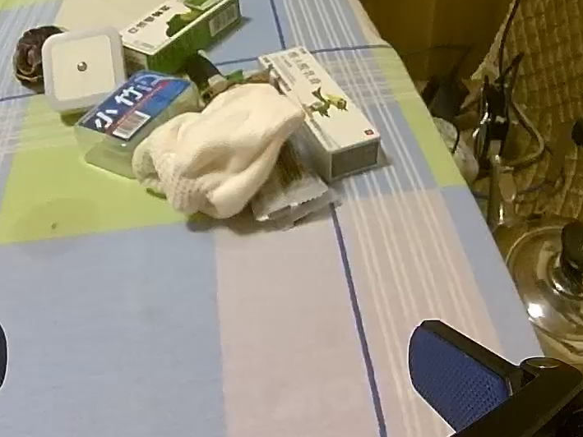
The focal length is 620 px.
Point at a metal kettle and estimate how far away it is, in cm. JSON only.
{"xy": [579, 291], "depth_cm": 44.9}
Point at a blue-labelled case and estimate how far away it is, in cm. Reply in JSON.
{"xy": [131, 119], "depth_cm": 42.3}
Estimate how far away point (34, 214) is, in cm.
40.9
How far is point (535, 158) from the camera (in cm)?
82.6
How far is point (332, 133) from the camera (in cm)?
39.2
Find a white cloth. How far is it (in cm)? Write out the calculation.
Position in the image: (222, 155)
Opposite edges: (168, 201), (275, 89)
Span in the image = sqrt((275 - 168)^2 + (201 - 89)^2) = 155 px
Actual span: about 9.3 cm
Distance = focal length * actual span / span in the image = 620 * 9.3 / 155 = 37.2 cm
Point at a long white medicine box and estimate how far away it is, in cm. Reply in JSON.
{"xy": [320, 110], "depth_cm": 41.0}
